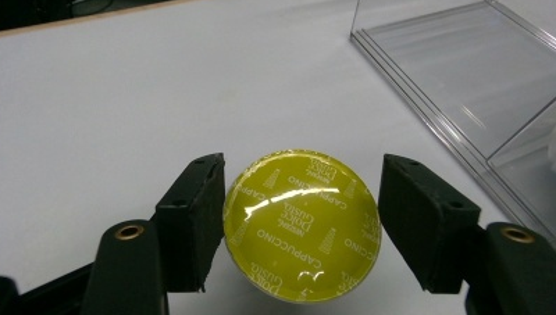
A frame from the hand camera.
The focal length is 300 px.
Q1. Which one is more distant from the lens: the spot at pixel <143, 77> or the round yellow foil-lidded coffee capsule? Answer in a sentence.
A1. Of the two, the spot at pixel <143, 77> and the round yellow foil-lidded coffee capsule, the farther is the spot at pixel <143, 77>.

